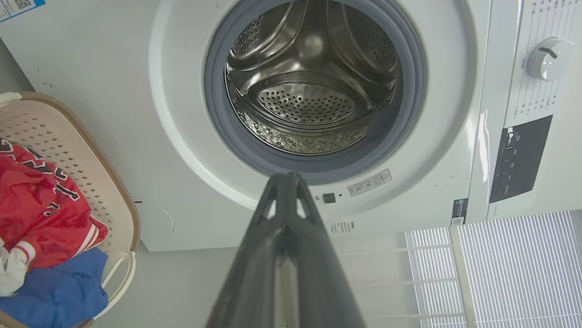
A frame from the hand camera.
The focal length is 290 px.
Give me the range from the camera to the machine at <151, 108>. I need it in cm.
47.2 centimetres

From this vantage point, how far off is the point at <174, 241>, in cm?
66.6 centimetres

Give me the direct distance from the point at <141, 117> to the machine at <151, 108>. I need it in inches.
1.2 inches

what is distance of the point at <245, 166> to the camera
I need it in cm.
54.5 centimetres

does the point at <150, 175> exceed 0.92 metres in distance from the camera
no

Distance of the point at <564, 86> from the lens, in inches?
16.4 inches

